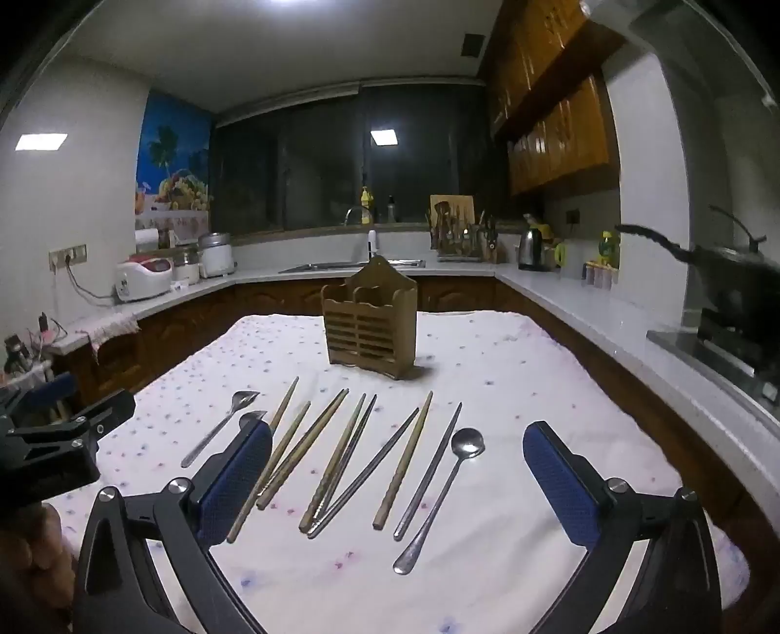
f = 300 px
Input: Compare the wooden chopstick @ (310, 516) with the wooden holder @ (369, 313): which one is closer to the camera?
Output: wooden chopstick
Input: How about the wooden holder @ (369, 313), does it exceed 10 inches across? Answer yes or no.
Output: No.
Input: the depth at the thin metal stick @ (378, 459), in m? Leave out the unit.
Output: 0.296
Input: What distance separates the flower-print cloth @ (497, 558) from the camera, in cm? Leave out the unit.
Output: 17.1
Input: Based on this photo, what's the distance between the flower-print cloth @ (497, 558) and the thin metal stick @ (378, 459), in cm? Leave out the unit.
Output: 16.1
